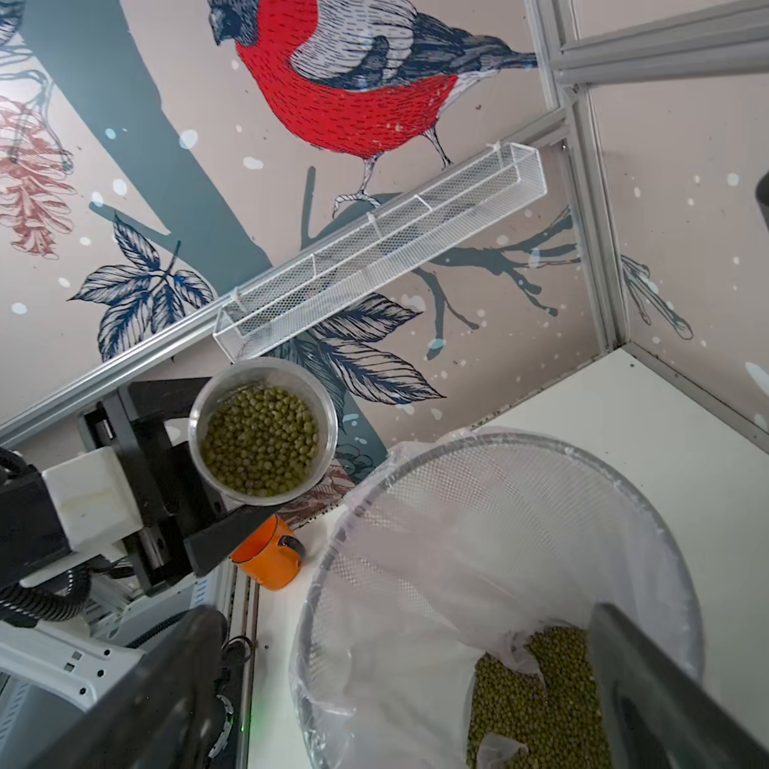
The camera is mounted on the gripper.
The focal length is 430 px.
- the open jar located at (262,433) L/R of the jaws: left
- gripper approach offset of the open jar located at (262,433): 10 cm
